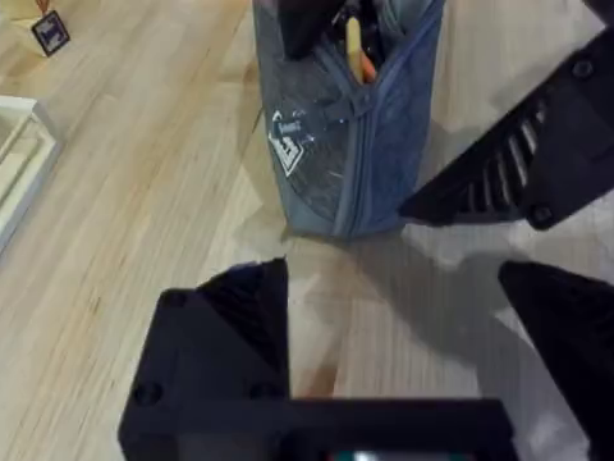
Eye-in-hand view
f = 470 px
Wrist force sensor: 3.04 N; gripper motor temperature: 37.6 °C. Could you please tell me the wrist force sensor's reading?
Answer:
3.04 N
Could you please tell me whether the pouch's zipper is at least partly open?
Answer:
Yes, the pouch's zipper is partly open.
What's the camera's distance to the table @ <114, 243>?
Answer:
Approx. 0.294 metres
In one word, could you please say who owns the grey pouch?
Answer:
Unknown
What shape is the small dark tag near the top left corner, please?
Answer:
Roughly square
